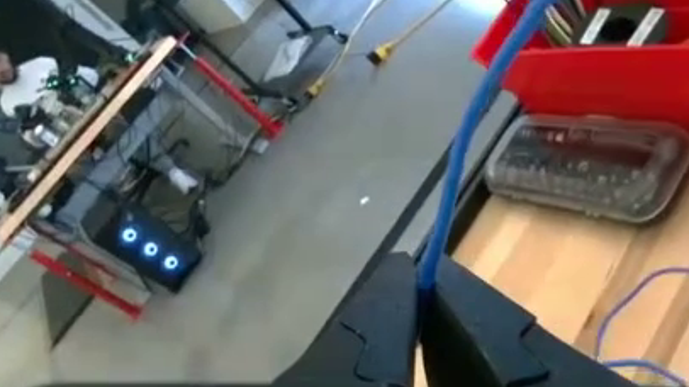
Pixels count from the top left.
In terms of distance to the camera, between point (386, 162) and point (297, 146) the larger belongs to point (297, 146).
In this image, the depth of point (314, 133) is roughly 2.79 m.
Point (162, 308) and point (386, 162) sit about 1.31 m from each other.
Point (143, 116) sits 3.00 m from the camera.
Point (192, 55) has a depth from the camera of 2.88 m.
The camera sees point (162, 308) at a depth of 2.63 m.
